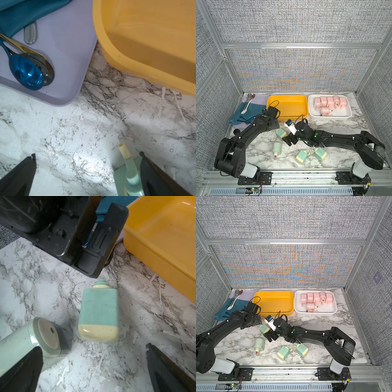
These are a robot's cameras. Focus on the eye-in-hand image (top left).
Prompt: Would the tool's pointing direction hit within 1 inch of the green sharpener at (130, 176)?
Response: No.

